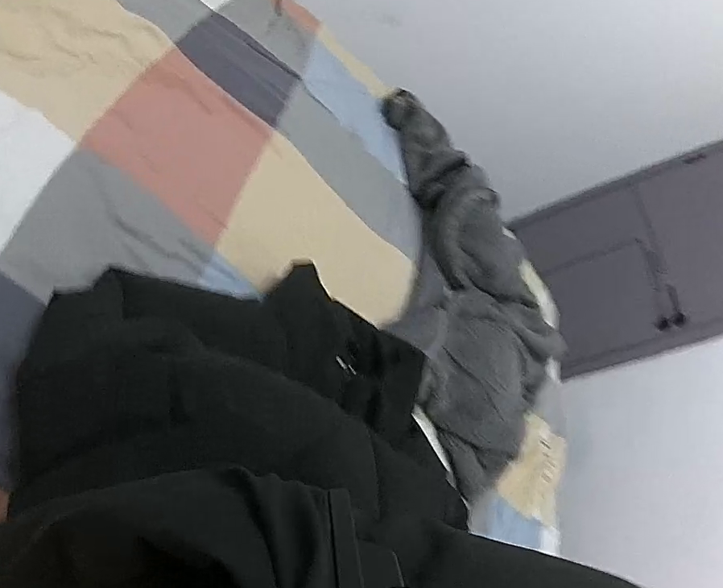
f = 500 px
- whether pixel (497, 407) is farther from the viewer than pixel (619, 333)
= No.
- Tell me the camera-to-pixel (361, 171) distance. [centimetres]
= 76.1
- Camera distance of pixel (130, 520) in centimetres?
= 7.8
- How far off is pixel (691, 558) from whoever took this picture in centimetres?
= 104.5
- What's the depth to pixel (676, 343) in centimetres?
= 146.9
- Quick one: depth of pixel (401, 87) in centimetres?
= 187.6
